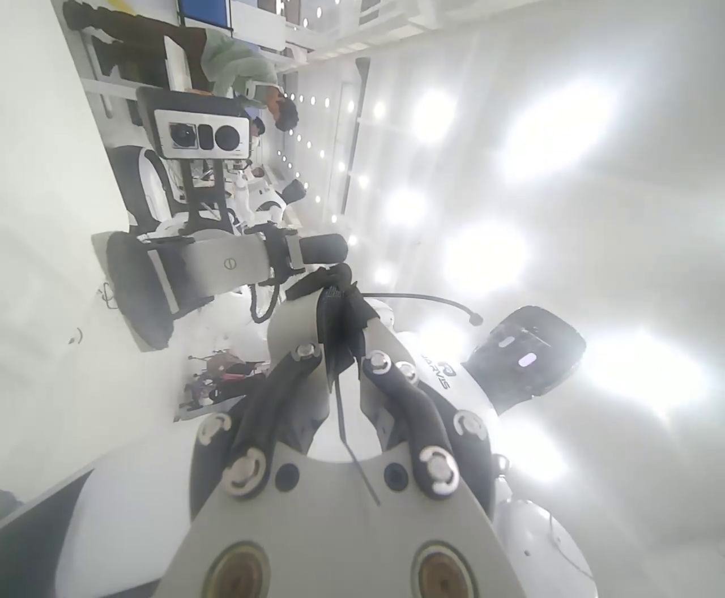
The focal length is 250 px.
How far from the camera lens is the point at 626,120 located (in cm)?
221.2

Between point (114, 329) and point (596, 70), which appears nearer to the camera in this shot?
point (114, 329)

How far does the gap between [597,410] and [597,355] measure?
1.766 feet

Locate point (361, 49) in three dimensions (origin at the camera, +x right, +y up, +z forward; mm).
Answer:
(259, 4978, 5084)

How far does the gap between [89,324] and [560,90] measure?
4594 millimetres

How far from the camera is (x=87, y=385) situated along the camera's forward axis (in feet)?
4.96

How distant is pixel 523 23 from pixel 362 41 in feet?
9.71

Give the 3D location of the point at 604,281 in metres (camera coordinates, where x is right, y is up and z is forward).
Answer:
(2.414, 0.142, 2.382)

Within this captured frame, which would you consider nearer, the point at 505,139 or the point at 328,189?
the point at 505,139

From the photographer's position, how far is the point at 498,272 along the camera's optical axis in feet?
10.84

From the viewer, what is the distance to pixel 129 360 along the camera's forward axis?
1981mm

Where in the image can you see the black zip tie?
(341, 426)

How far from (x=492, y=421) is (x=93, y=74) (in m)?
3.00

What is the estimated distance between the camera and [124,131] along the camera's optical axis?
2.17 metres

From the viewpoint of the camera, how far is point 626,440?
7.554ft

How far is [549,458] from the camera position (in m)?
2.87

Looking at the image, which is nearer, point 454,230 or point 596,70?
point 596,70

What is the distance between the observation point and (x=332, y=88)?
5820mm
